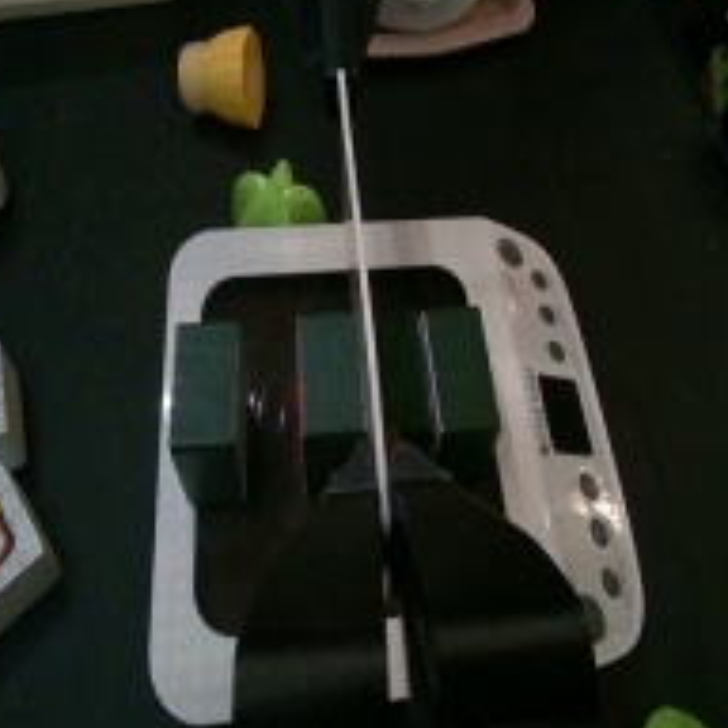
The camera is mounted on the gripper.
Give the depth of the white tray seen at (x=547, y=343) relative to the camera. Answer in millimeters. 270 mm
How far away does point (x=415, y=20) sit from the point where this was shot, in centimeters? 39.8 cm
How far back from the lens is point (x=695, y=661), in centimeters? 23.9 cm
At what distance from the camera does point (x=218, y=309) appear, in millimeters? 269 mm
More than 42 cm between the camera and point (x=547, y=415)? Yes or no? no
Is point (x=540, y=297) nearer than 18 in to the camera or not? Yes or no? yes
